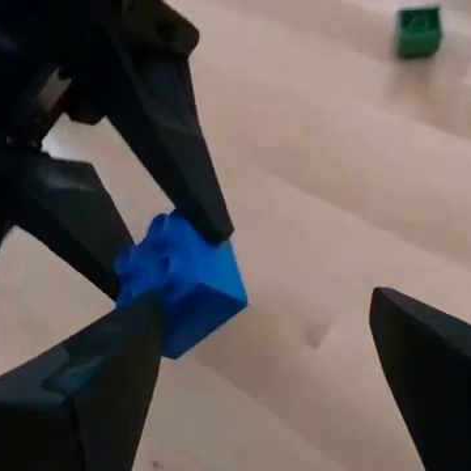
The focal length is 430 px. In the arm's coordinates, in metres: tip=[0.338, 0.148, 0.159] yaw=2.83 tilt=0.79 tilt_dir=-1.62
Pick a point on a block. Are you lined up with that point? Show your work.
Block: pixel (187, 280)
Going straight down, the gripper lands at: (322, 369)
Error right in the picture ≈ -0.021 m
Error up in the picture ≈ 0.007 m
Picture right, in the arm's axes = (cos(yaw), sin(yaw)) = (cos(2.83), sin(2.83)) = (-0.952, 0.307)
Picture up, in the arm's axes = (-sin(yaw), cos(yaw)) = (-0.307, -0.952)
Move = error right · picture right + error up · picture up = -0.021 · (-0.952, 0.307) + 0.007 · (-0.307, -0.952) = (0.018, -0.013) m
Goal = tip + move = (0.338, 0.148) + (0.018, -0.013) = (0.356, 0.135) m
Length of the move = √(0.018² + (-0.013)²) = 0.022 m
Lined up (within 0.02 m)? 0.022 ≥ 0.02, so no
